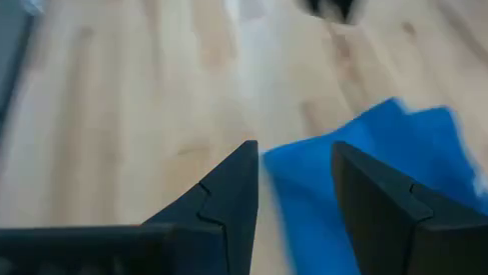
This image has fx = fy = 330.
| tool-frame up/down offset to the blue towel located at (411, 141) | 6.4 centimeters down |
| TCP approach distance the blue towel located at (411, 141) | 12.9 centimeters |
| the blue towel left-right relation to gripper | Right |
